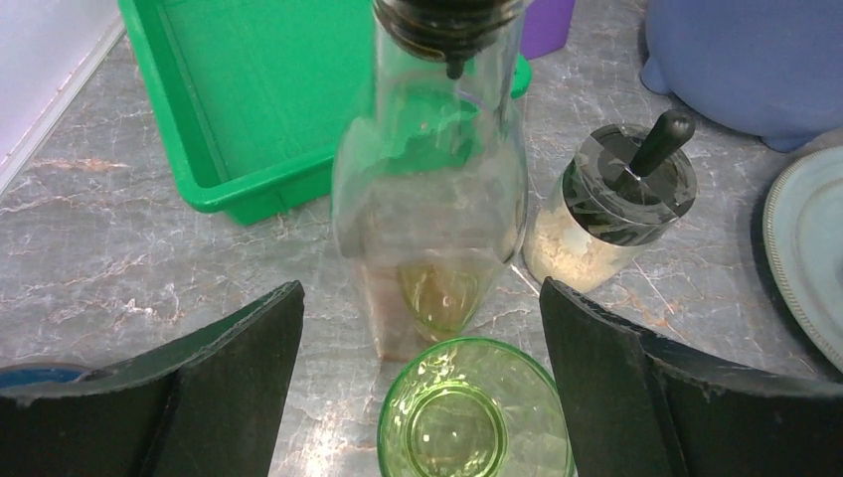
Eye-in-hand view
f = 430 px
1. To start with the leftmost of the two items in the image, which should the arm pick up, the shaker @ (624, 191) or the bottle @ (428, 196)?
the bottle
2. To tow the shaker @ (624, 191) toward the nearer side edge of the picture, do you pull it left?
no
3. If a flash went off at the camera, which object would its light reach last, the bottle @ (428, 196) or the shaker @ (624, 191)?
the shaker
